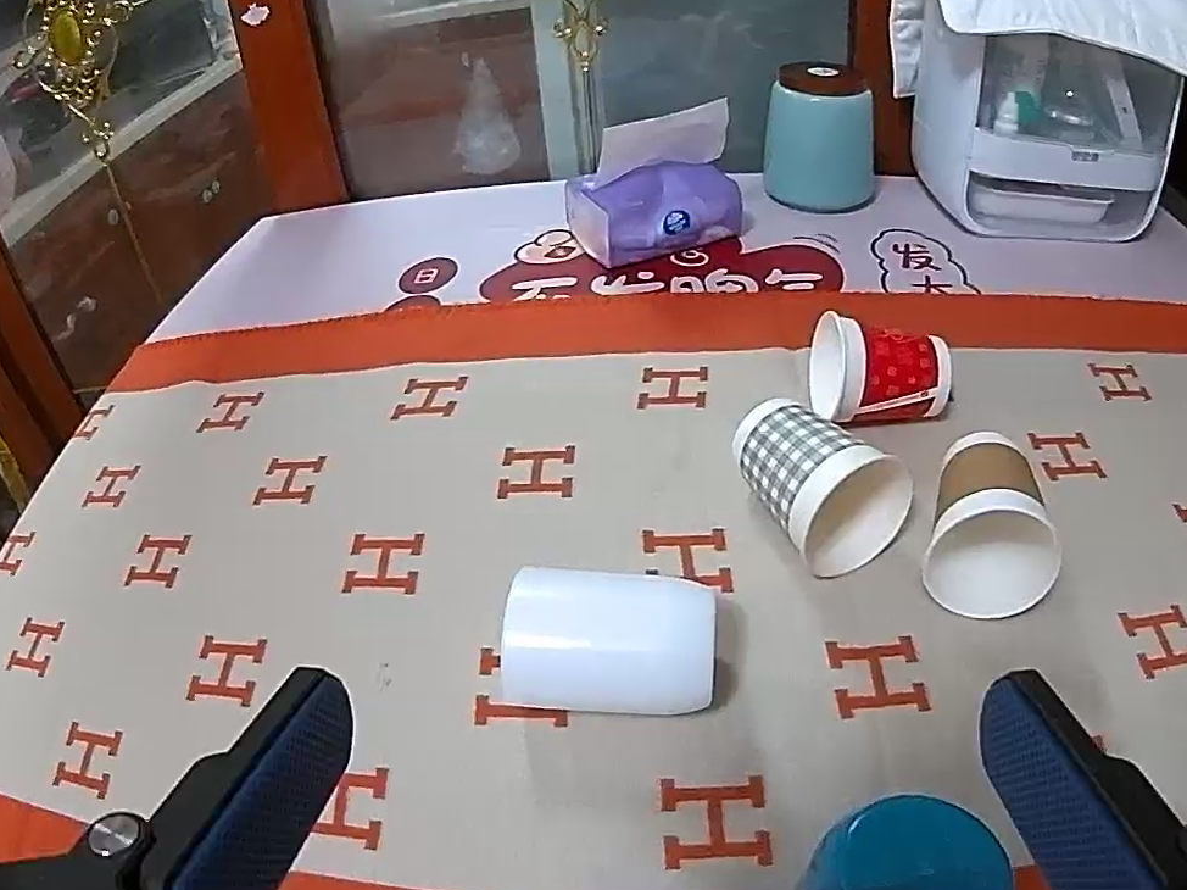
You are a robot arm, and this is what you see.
Length of the white cup near (583, 641)?
Answer: Approx. 91 millimetres.
Hey, how wide's the white cup near (583, 641)?
Answer: Approx. 62 millimetres.
How wide is the red cup near (867, 372), for grasping purposes?
Answer: Approx. 60 millimetres.
I need the actual distance from the white appliance near (1042, 59) to the red cup near (867, 372), not the on-screen one.
Answer: Approx. 415 millimetres.
Can you tell how far the red cup near (867, 372) is from the camera?
Answer: Approx. 435 millimetres.
The white cup near (583, 641) or the white appliance: which one is nearer the camera?
Answer: The white cup.
